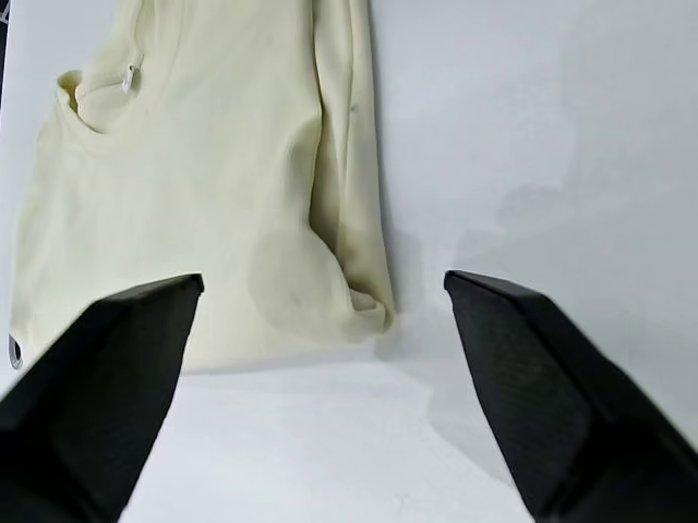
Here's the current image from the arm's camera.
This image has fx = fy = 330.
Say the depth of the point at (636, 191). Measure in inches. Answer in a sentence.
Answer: Looking through the camera, the point at (636, 191) is about 3.5 inches away.
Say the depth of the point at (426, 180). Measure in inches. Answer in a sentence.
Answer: Looking through the camera, the point at (426, 180) is about 4.8 inches away.
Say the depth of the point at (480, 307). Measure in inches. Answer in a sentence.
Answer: Looking through the camera, the point at (480, 307) is about 3.0 inches away.
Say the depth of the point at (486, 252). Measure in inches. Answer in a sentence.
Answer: Looking through the camera, the point at (486, 252) is about 4.3 inches away.
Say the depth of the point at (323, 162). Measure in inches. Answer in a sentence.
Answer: Looking through the camera, the point at (323, 162) is about 5.5 inches away.
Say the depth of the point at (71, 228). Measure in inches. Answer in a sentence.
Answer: Looking through the camera, the point at (71, 228) is about 11.0 inches away.
